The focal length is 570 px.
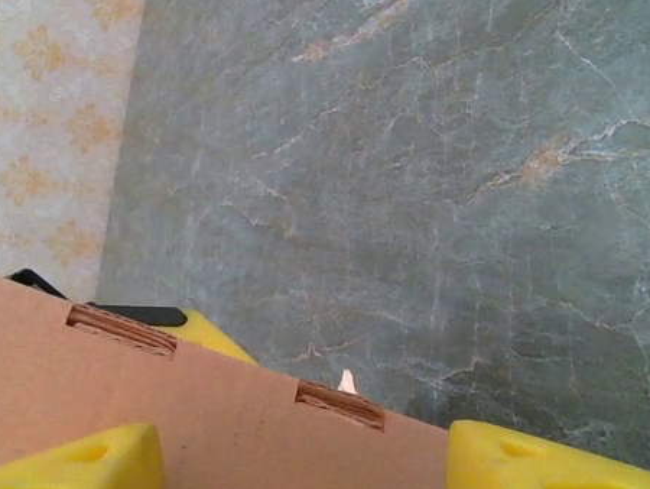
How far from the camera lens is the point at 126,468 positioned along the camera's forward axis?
0.254 ft

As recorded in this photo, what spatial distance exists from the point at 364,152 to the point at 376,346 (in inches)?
3.58

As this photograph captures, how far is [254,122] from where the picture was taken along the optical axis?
0.367 metres

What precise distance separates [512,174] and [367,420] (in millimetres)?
123

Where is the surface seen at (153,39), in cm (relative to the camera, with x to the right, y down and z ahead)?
(-17.5, -20.9, 56.4)

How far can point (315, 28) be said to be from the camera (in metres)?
0.315

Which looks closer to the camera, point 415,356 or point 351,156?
point 415,356

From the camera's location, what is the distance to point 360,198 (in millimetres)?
271

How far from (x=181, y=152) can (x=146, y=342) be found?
0.394 meters

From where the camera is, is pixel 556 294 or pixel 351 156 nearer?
pixel 556 294

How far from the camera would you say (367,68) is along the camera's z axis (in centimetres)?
27.4

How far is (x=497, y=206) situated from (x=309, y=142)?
0.133 m

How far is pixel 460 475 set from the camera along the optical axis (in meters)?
0.088

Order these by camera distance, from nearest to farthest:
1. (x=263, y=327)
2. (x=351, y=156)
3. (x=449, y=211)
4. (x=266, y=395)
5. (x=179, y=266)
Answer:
(x=266, y=395), (x=449, y=211), (x=351, y=156), (x=263, y=327), (x=179, y=266)

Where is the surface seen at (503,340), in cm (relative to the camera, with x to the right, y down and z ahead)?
(6.2, 3.3, 20.0)

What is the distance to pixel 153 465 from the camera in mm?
91

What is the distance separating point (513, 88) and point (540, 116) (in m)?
0.017

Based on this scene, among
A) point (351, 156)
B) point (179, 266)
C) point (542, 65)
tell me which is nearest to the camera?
point (542, 65)

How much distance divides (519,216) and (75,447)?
16.2cm

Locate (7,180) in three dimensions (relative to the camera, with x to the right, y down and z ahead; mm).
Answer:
(-357, -72, 615)

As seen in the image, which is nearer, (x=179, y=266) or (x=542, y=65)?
(x=542, y=65)

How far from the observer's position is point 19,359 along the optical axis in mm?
91

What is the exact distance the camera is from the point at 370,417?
112 mm
